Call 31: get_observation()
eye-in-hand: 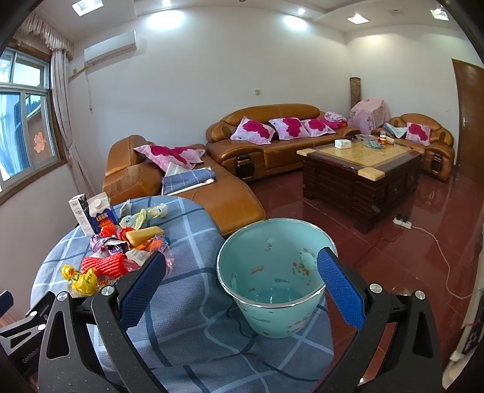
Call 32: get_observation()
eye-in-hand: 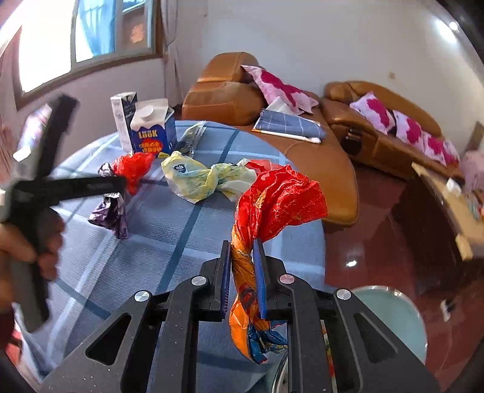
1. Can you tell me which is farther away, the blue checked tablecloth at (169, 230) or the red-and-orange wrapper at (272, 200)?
the blue checked tablecloth
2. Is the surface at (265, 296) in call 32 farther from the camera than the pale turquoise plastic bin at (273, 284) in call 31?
nope
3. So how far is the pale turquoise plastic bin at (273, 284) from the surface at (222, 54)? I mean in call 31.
10.0 ft
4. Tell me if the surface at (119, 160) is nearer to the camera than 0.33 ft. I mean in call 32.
nope
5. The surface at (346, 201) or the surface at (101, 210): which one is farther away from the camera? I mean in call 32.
the surface at (346, 201)
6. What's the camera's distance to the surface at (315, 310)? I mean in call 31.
1.3 ft
